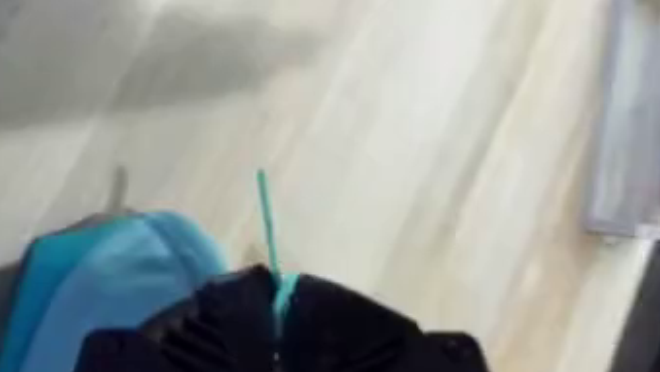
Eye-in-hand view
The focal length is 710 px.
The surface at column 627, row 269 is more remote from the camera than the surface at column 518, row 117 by fifteen centimetres.
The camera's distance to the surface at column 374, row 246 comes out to thirty-eight centimetres.
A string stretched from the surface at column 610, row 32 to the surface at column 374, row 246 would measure twenty-eight centimetres.
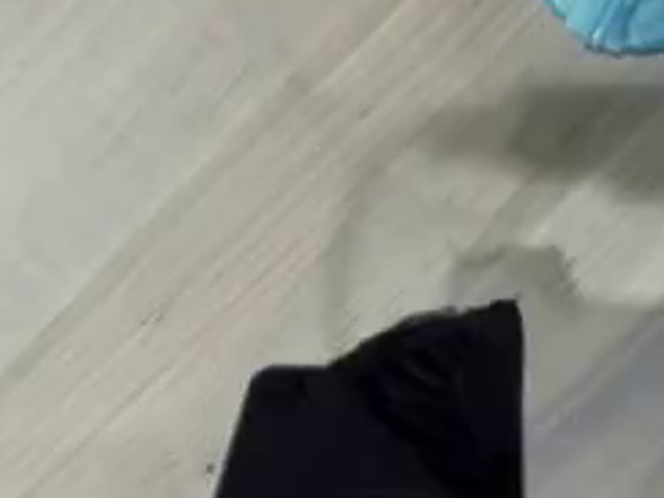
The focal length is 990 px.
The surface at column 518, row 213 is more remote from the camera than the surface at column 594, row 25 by six centimetres.
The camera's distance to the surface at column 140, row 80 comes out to thirty-five centimetres.
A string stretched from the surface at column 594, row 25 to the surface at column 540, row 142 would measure six centimetres.
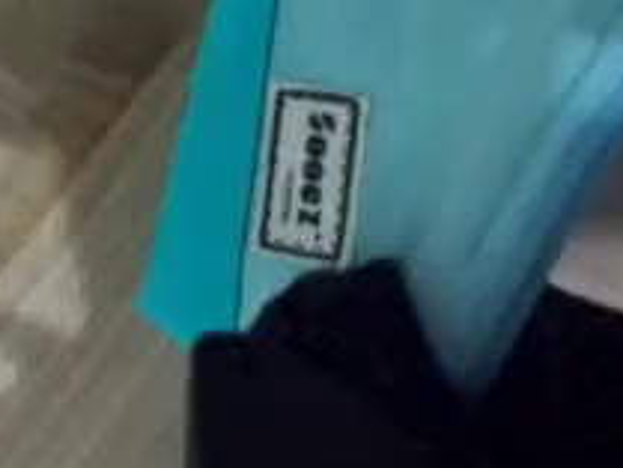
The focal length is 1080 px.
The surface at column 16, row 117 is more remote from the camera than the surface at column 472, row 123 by six centimetres.
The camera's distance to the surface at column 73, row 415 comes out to twenty-five centimetres.
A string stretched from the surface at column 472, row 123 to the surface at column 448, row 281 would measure three centimetres.
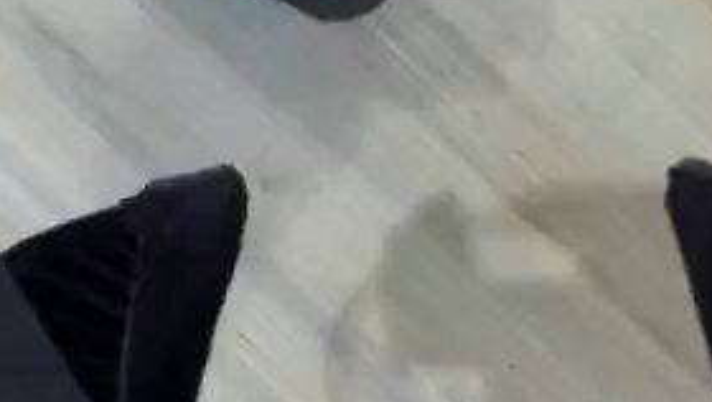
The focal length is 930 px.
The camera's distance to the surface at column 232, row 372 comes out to forty-eight centimetres.
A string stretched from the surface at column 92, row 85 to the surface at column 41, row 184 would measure six centimetres.
